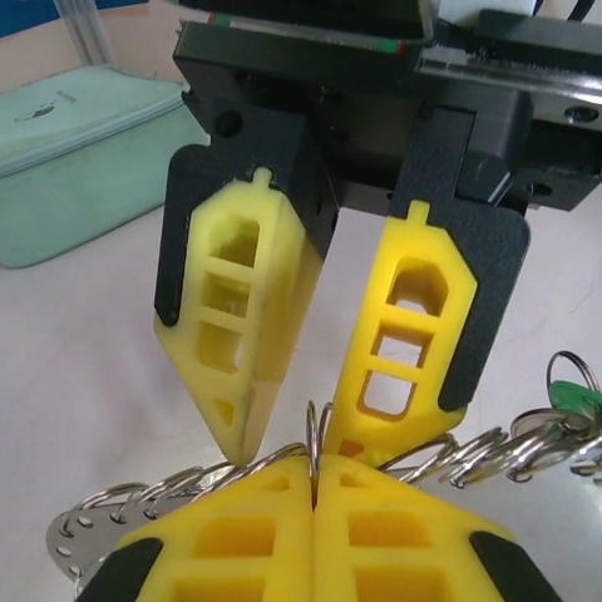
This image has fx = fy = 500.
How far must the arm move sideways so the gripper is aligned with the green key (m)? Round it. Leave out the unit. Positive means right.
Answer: +0.05
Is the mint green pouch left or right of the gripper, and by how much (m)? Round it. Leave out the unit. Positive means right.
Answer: -0.21
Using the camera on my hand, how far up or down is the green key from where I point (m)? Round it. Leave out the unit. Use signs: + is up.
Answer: +0.01
